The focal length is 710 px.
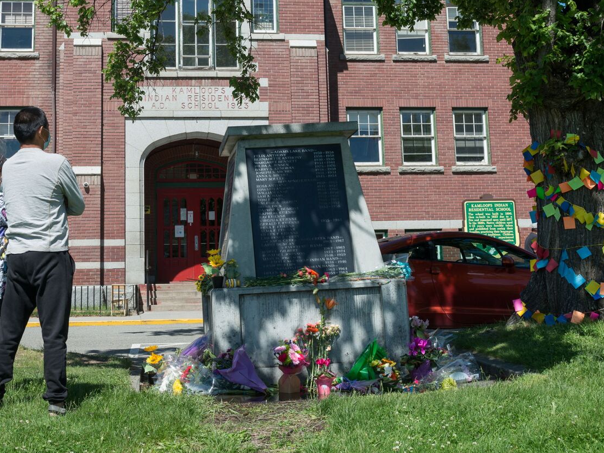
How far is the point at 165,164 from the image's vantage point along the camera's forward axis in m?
20.5

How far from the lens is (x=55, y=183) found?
4485 mm

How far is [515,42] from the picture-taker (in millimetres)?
8357

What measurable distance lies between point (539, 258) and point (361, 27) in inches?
555

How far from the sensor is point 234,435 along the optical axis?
395 centimetres

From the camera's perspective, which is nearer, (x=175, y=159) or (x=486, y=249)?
(x=486, y=249)

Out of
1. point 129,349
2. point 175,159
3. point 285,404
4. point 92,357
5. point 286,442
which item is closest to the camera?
point 286,442

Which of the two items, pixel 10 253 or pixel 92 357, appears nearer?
pixel 10 253

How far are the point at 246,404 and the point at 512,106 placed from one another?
18.6ft

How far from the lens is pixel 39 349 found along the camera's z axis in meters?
8.21

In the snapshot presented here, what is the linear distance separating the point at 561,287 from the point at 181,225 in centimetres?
1385

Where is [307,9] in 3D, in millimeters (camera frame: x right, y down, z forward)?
(134, -6034, 19930)

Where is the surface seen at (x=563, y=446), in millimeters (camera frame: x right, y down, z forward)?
(1300, 1104, 3769)

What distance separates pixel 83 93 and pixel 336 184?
45.3 feet

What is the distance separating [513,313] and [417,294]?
1.44 metres

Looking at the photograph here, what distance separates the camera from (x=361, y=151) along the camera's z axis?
20689 millimetres

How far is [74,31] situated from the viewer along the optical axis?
18.9 metres

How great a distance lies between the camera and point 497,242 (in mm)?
11230

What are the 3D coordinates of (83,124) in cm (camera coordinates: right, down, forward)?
(-578, -270, 1840)

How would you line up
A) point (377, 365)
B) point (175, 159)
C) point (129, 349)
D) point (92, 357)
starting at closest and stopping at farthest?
point (377, 365) < point (92, 357) < point (129, 349) < point (175, 159)

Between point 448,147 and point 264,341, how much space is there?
1608 cm

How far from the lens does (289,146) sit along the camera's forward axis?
6.60m

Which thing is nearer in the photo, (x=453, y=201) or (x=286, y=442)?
(x=286, y=442)
